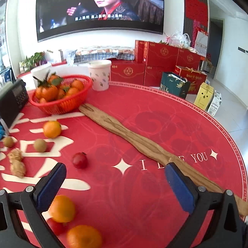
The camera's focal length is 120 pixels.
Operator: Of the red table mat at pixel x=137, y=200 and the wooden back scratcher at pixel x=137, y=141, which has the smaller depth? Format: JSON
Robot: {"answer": "red table mat"}
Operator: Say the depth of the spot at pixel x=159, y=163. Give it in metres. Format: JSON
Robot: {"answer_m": 0.173}
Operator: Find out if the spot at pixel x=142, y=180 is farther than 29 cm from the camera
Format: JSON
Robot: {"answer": false}
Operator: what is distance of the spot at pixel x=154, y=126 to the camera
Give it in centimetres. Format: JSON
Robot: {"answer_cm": 23.5}
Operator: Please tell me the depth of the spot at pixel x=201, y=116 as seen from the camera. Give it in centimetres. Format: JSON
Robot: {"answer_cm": 27.8}
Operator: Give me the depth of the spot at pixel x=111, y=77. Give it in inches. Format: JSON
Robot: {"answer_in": 49.2}
